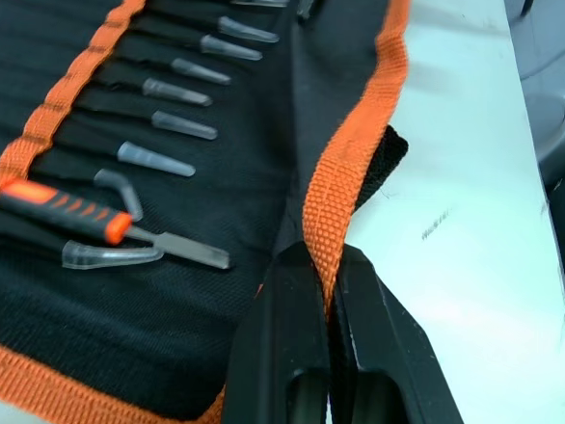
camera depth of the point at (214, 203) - 0.127 m
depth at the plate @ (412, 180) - not in view
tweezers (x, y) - (178, 125)
